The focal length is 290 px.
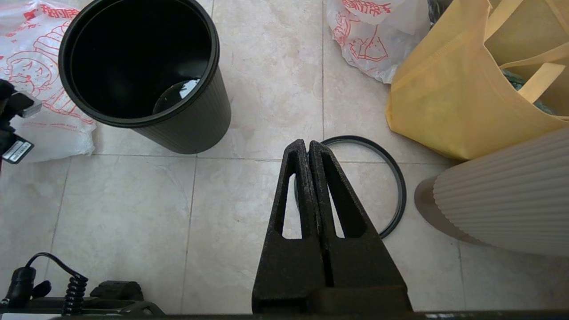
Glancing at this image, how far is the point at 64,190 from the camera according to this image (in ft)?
2.193

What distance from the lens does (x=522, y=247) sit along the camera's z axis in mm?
447

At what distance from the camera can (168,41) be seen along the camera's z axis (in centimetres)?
59.6

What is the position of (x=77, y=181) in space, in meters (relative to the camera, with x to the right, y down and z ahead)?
(-0.494, 0.048, 0.674)

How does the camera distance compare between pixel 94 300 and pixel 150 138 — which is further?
pixel 150 138

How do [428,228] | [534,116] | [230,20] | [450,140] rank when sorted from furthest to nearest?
1. [230,20]
2. [428,228]
3. [450,140]
4. [534,116]

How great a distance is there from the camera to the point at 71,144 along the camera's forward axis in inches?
25.12

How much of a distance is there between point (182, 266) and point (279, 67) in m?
0.533

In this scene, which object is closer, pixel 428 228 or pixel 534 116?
pixel 534 116

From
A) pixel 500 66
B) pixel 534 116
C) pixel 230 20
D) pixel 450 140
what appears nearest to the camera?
pixel 534 116

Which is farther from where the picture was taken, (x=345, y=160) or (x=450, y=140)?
(x=345, y=160)

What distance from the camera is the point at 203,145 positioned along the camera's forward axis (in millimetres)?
645

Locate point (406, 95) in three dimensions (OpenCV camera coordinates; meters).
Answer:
(0.267, -0.144, 0.625)

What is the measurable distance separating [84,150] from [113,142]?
2.50 inches

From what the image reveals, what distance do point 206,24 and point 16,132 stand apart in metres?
0.473

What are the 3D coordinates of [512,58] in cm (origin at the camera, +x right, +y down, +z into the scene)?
(38.7, -17.4, 47.6)

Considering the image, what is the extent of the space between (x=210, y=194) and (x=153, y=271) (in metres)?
0.207

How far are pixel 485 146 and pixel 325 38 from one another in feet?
1.520

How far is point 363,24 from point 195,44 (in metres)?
0.372

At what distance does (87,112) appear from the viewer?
44.3 cm

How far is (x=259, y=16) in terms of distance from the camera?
76.8 centimetres

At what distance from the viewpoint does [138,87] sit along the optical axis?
0.636 meters

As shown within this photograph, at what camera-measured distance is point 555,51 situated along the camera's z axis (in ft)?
1.299
